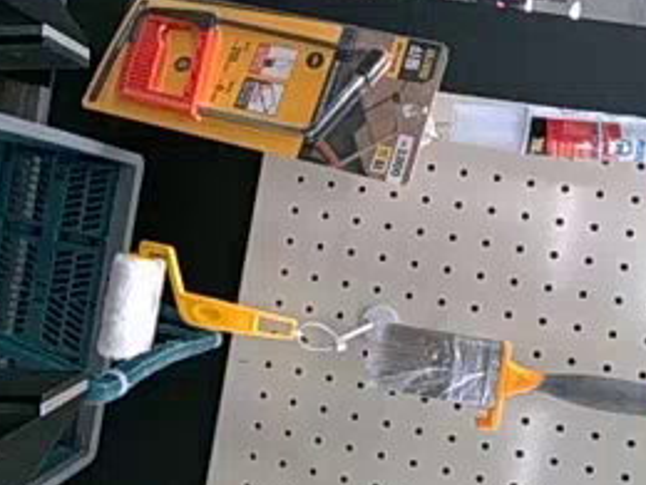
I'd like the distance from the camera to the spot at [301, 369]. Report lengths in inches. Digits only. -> 19.8
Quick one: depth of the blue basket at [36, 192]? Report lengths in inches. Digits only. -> 21.2
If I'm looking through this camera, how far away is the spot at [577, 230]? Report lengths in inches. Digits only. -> 18.0
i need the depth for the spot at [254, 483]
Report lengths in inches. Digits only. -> 20.0
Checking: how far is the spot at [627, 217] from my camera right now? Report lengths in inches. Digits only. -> 17.7
